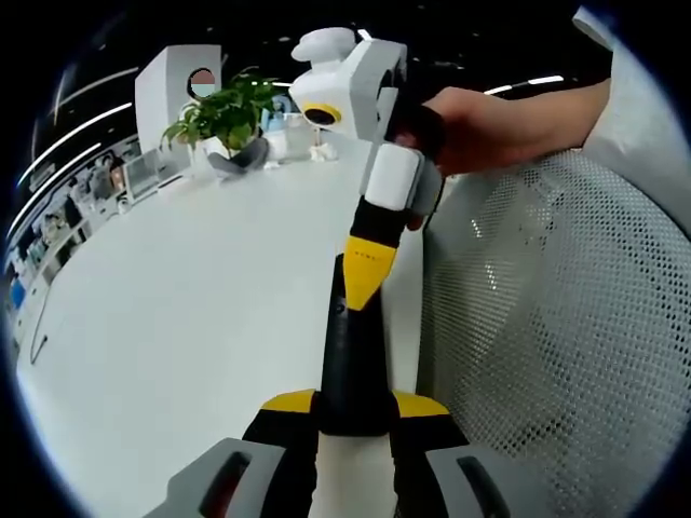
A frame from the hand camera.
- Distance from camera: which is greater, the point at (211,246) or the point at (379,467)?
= point at (211,246)
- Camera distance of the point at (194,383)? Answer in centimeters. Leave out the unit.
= 11.7
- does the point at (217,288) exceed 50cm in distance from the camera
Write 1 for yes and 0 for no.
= 0
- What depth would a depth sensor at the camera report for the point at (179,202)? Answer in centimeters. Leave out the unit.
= 39.9
